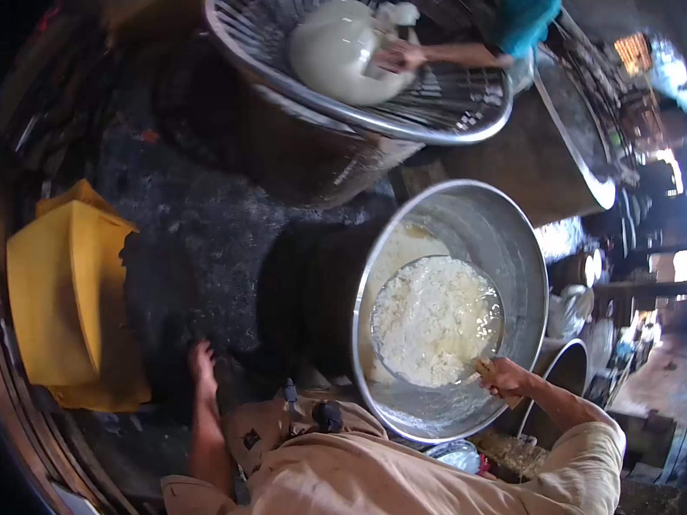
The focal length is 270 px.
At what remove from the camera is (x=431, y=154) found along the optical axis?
1.34m

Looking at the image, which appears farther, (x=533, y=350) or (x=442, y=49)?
(x=533, y=350)

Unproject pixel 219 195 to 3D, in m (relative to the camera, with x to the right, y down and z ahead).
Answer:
(-0.589, -0.287, 1.125)

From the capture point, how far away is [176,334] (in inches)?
42.85

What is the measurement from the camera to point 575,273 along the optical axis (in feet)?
6.16

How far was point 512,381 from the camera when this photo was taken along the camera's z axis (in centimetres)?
38.5

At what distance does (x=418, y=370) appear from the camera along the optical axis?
0.49 meters

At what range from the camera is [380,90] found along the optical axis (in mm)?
605

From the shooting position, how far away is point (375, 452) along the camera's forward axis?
260 mm

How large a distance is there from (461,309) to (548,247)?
2261 millimetres

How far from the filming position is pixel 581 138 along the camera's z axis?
0.86m

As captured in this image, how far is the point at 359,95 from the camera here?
59.7 cm

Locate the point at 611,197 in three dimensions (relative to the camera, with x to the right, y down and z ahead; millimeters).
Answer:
(1669, -397, 975)

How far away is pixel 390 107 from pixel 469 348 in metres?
0.68

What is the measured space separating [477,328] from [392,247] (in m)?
0.65

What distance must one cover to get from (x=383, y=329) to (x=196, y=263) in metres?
0.99

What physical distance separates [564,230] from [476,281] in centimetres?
261.8

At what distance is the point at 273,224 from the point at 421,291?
35.65 inches

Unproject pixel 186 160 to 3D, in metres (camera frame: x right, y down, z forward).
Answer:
(-0.760, -0.457, 1.043)
